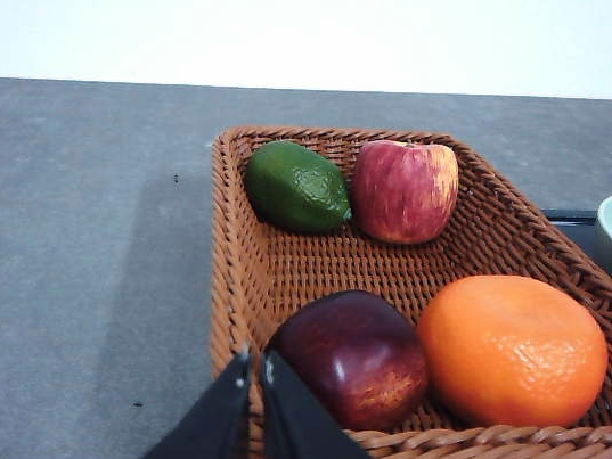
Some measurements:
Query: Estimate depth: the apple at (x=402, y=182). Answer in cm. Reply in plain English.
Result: 33.0 centimetres.
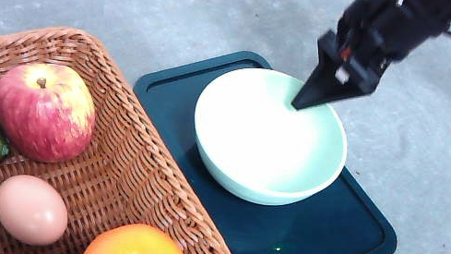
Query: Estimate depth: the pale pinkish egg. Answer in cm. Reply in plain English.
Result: 29.2 centimetres.
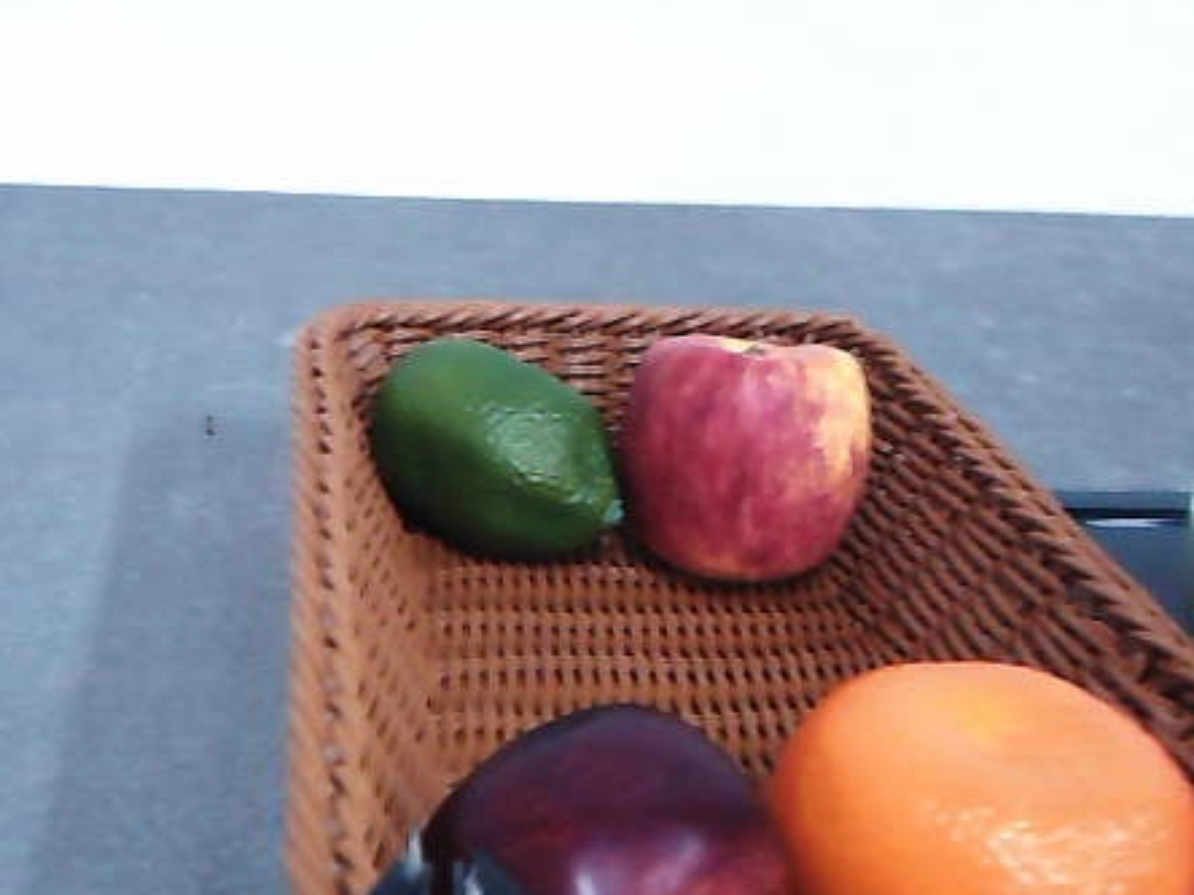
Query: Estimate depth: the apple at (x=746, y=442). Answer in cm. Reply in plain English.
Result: 33.1 centimetres.
